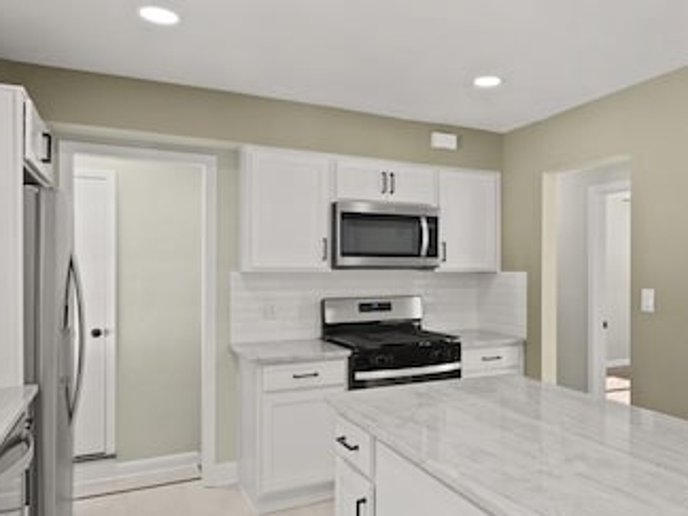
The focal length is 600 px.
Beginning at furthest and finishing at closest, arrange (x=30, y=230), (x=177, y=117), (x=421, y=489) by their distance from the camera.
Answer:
1. (x=177, y=117)
2. (x=30, y=230)
3. (x=421, y=489)

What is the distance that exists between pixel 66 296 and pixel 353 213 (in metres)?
1.71

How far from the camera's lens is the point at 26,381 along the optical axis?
2.68 meters

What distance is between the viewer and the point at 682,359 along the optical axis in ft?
9.41

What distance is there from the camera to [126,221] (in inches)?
171

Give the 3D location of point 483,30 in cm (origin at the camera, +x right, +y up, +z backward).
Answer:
(64, 103, -266)

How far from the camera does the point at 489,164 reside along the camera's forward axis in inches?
179

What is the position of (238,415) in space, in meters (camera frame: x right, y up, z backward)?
(-0.64, -1.01, -4.01)

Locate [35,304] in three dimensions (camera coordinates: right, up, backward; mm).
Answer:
(-1213, -192, -2675)

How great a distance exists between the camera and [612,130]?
343cm

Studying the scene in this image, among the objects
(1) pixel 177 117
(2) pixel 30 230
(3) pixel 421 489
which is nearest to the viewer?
(3) pixel 421 489

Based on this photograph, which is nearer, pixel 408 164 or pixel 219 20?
pixel 219 20

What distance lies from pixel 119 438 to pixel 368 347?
1.89 meters

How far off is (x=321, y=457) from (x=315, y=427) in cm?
19

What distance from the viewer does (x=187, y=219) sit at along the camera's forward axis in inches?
173

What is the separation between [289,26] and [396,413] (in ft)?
5.84

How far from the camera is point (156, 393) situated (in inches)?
174

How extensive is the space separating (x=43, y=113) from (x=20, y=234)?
1275mm

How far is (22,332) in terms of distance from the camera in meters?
2.54

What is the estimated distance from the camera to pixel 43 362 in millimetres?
2707

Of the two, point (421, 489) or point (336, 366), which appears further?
point (336, 366)

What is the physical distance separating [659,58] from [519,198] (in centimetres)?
167

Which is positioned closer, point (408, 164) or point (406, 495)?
point (406, 495)
